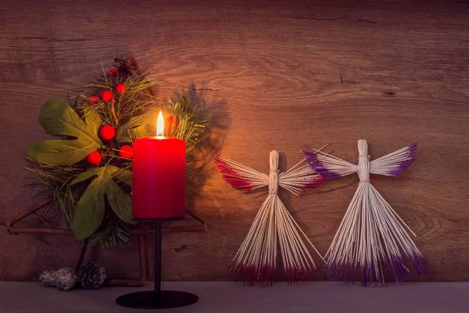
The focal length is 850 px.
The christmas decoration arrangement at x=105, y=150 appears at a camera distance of 1.057 meters.
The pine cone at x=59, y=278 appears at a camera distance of 1.018 meters.
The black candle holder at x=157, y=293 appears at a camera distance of 0.943 meters.
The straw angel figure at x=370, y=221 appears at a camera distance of 1.061 meters.
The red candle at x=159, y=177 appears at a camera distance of 0.923 meters.
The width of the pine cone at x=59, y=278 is 0.025 meters.
